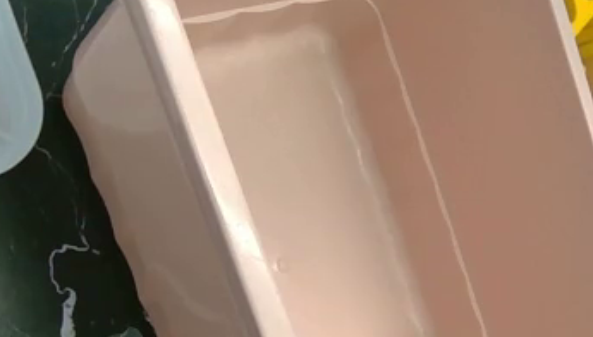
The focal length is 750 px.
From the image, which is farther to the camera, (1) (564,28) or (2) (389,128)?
(2) (389,128)

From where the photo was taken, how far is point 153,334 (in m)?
0.358

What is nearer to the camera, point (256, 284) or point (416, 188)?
point (256, 284)

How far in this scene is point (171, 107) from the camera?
0.229 m

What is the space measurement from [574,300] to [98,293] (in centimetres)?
23.7

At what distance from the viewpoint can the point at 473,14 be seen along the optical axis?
37.9cm

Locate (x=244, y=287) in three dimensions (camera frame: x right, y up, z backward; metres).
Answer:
(-0.015, -0.037, -0.227)

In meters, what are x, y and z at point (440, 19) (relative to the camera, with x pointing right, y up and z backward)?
(0.076, 0.077, -0.394)

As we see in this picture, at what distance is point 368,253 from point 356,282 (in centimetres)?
2.0

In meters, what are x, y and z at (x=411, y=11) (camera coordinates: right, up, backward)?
(0.063, 0.083, -0.406)

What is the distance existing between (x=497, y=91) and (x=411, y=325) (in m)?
0.153

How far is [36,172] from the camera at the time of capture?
34.5cm

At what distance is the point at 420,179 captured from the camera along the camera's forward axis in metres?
0.429

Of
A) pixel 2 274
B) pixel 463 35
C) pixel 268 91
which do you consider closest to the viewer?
pixel 2 274

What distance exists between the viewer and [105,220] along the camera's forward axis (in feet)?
1.170

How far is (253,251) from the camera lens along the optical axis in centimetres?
23.0

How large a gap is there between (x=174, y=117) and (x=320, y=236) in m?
0.203

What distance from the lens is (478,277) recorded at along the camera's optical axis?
0.417 metres

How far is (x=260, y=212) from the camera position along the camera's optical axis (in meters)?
0.398

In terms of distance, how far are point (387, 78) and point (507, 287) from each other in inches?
5.39

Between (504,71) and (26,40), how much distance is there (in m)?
0.226

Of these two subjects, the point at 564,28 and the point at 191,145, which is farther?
the point at 564,28

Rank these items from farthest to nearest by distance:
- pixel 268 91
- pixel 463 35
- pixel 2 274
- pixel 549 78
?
pixel 268 91 > pixel 463 35 > pixel 549 78 > pixel 2 274
